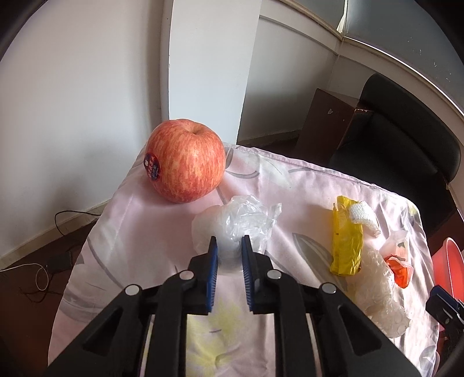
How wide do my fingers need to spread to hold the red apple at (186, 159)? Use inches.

It's about 3.0 in across.

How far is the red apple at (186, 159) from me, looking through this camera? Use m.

Around 0.139 m.

